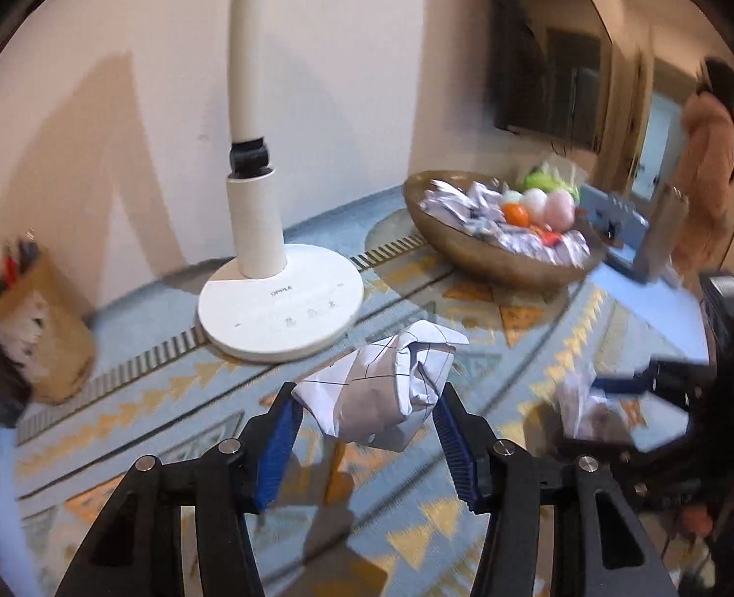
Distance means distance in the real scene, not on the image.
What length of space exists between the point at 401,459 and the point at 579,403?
0.401ft

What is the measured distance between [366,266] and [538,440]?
240 mm

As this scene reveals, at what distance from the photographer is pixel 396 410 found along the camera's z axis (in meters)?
0.094

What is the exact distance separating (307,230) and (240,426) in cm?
26.4

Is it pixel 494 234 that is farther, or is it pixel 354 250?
pixel 354 250

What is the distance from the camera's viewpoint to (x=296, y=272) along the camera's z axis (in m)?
0.285

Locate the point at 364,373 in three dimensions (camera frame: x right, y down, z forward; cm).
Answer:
(-0.1, 2.7, 10.6)

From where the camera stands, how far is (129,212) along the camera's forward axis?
0.215 meters

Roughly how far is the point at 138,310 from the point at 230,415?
0.181 metres

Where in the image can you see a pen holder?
(37, 323)

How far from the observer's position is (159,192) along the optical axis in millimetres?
229

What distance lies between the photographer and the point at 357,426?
10.2 cm

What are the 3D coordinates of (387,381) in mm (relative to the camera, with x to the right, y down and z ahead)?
(7, 28, 99)

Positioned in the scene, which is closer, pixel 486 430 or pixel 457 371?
pixel 486 430

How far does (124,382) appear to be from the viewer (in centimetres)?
18.7

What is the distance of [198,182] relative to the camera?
0.831 ft

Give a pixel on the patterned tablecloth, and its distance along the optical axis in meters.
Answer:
(466, 532), 0.128 meters

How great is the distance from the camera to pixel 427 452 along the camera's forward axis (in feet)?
0.560

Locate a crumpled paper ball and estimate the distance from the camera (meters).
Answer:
(385,386), 0.098 meters

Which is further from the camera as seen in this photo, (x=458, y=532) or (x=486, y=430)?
(x=458, y=532)
